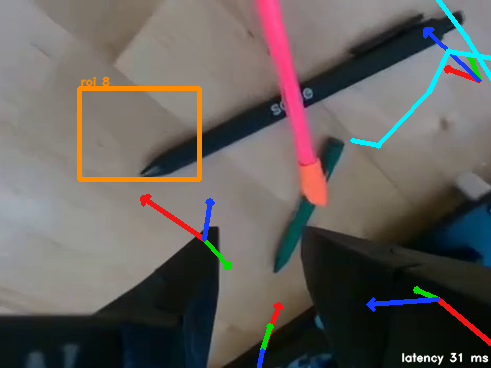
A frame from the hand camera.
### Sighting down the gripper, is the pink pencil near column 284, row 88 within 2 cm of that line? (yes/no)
no

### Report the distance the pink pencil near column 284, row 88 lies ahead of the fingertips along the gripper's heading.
Something like 4.5 cm.

